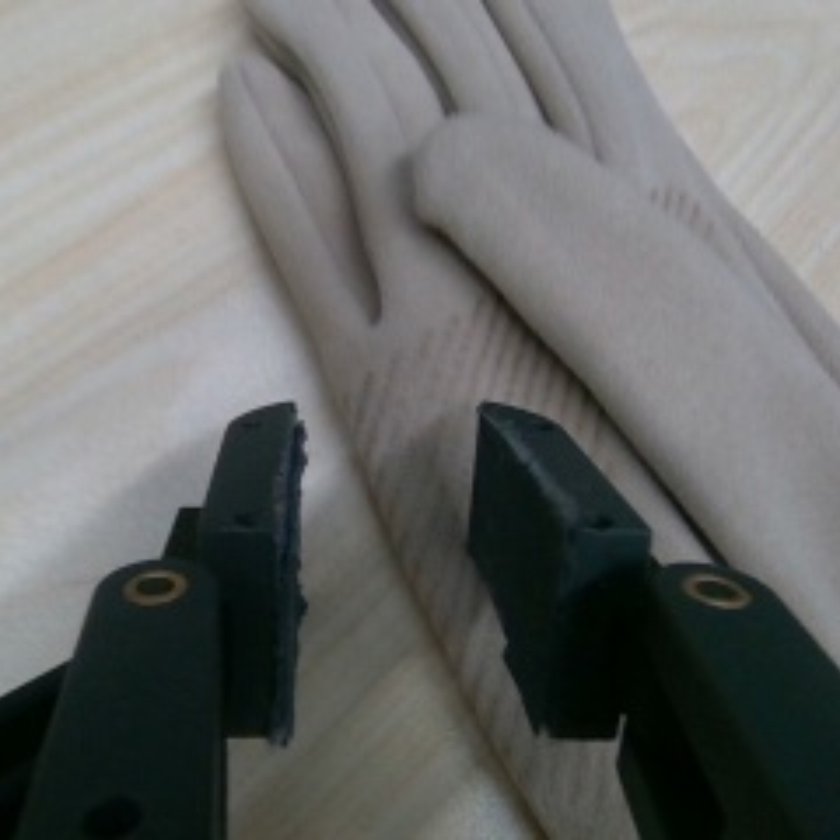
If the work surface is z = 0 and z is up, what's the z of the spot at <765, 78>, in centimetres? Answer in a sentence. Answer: Relative to the work surface, the height of the spot at <765, 78> is 0.0 cm.
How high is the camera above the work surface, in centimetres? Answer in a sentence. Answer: The lens's height over the work surface is 11.8 cm.
